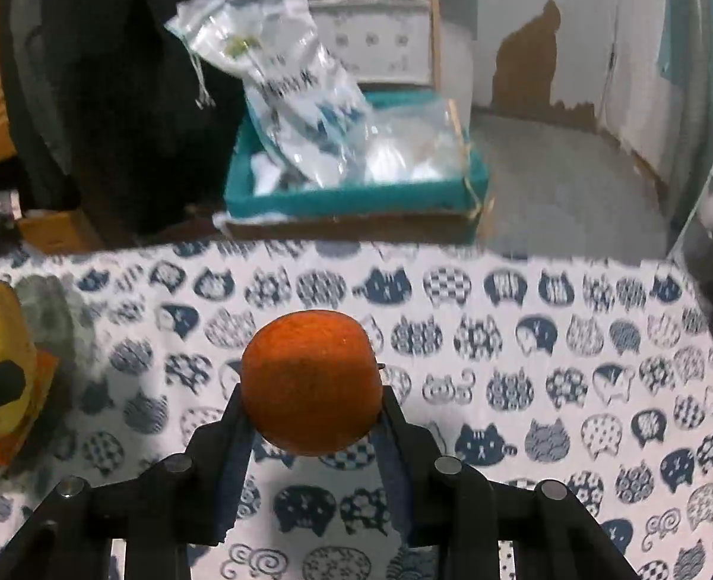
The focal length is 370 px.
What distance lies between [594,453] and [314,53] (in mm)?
617

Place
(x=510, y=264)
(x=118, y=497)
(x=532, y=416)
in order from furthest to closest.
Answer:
(x=510, y=264) > (x=532, y=416) > (x=118, y=497)

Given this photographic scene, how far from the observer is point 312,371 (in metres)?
0.090

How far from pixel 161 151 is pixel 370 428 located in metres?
0.652

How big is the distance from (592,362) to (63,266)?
56.7 cm

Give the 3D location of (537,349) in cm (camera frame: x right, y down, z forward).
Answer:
(15.2, 4.7, 27.6)

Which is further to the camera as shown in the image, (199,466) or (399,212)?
(399,212)

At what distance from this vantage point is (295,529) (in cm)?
20.0

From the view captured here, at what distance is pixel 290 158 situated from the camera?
0.487m

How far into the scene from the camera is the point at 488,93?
53.43 inches

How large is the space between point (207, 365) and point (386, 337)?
0.474 ft

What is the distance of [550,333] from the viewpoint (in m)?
0.281

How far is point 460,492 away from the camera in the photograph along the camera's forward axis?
0.223ft

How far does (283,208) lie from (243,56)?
0.216m

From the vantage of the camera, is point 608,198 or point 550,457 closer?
point 550,457

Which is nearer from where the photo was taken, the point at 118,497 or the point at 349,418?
the point at 118,497

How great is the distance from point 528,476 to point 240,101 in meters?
0.634

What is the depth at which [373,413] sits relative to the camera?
99mm

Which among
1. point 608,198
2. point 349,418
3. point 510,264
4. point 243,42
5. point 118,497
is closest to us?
point 118,497

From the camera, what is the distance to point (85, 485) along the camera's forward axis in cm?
5.7

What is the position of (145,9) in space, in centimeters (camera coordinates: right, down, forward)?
(-29.7, -43.2, 35.9)

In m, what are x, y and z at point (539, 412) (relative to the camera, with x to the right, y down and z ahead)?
(0.145, 0.092, 0.248)

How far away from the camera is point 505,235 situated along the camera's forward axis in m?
0.914
